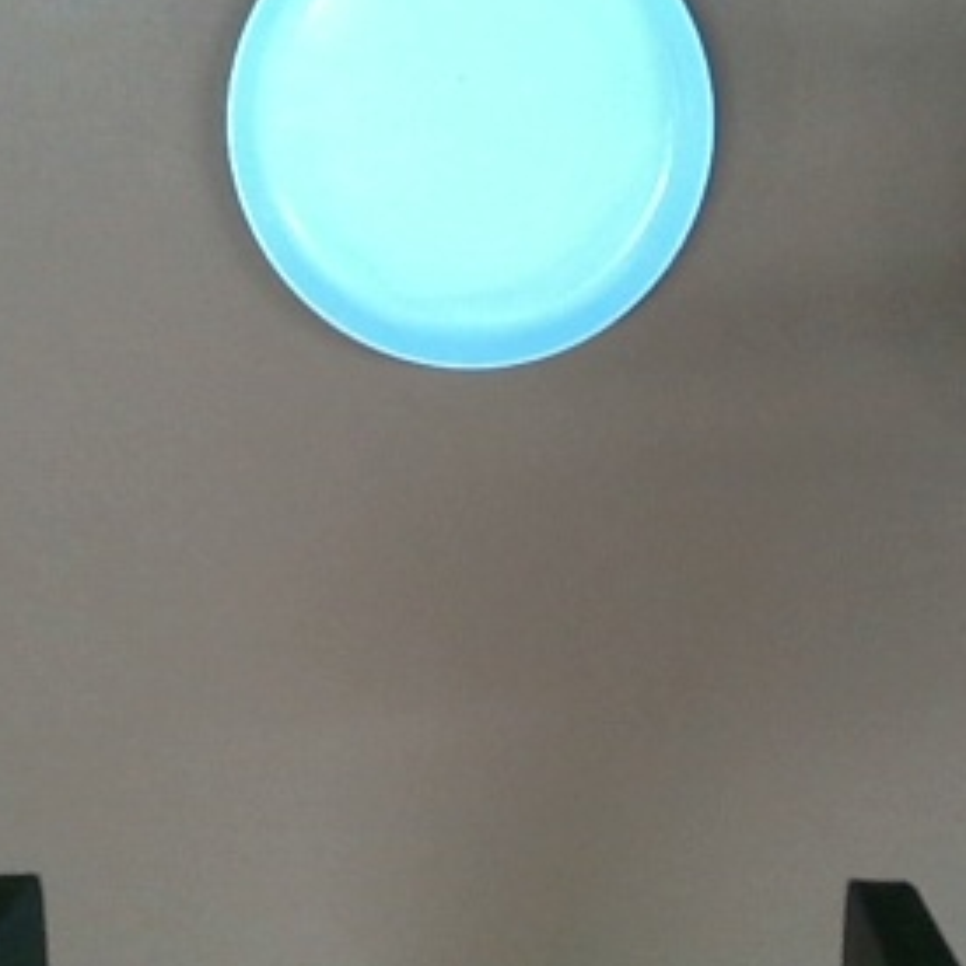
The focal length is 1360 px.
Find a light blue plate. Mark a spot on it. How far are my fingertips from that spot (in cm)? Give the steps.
Where the fingertips would meet: at (443, 958), depth ≈ 16.4 cm
Light blue plate: at (467, 78), depth ≈ 52.3 cm
Forward = object depth - fingertip depth = 52.3 - 16.4 = 35.9 cm
Right of the fingertips ≈ -1.3 cm
Down from the fingertips ≈ -20.4 cm
Distance = √(forward² + right² + down²) = √(35.9² + (-1.3)² + (-20.4)²) = 41.3 cm
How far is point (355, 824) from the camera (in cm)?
63.6
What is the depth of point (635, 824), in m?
0.646
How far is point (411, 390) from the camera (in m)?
0.568
